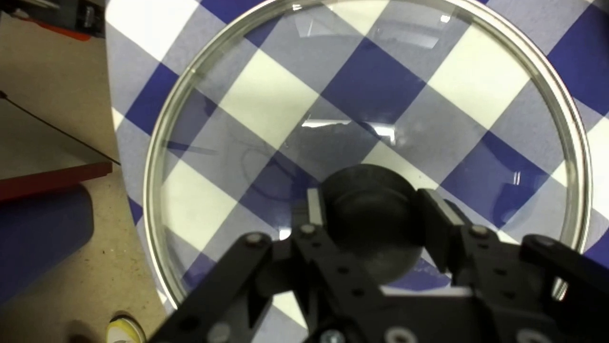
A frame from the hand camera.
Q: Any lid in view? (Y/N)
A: Y.
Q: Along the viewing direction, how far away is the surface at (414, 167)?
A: 206 mm.
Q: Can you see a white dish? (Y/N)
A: N.
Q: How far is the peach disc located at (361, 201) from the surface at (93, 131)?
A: I don't see any peach disc in this image.
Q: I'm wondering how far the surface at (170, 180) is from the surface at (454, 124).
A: 174 mm.
